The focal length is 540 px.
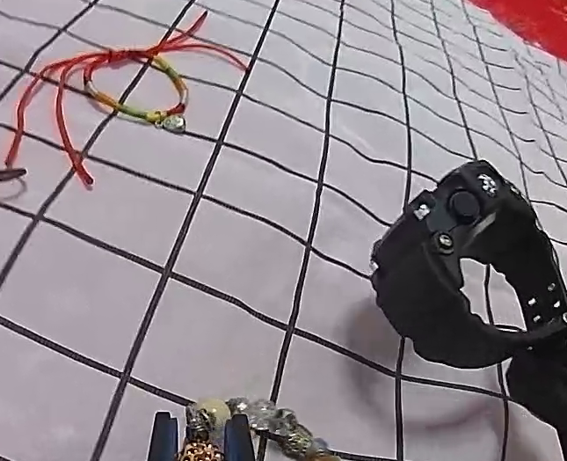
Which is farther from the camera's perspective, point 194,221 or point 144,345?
point 194,221

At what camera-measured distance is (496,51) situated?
0.482m

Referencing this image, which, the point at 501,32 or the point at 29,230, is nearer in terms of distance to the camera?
the point at 29,230

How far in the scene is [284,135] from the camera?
253mm

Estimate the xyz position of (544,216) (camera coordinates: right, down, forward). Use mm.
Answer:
(164, -12, 310)

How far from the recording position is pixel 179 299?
6.85 inches

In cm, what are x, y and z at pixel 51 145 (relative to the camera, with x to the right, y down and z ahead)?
(-8.8, -3.5, 19.3)

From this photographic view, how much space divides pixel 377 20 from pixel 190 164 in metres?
0.267

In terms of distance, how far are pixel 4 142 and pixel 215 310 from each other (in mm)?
104

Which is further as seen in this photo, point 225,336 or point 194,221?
point 194,221

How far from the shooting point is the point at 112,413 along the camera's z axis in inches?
5.54

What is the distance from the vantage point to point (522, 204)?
0.173 meters

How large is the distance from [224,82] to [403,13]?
0.265m

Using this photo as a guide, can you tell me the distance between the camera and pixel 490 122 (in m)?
0.365

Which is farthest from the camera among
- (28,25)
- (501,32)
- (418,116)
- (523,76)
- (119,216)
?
(501,32)

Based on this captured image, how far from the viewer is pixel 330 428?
6.55 inches

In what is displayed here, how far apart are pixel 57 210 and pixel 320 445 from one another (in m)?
0.118

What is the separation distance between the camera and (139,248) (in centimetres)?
17.9

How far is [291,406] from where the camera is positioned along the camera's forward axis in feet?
0.546

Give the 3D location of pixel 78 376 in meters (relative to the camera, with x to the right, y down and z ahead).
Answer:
(-0.059, 0.042, 0.143)

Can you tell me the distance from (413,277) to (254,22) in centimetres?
22.4

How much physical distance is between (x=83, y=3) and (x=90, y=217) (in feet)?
0.511

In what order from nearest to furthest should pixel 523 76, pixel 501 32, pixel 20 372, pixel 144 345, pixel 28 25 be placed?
pixel 20 372
pixel 144 345
pixel 28 25
pixel 523 76
pixel 501 32
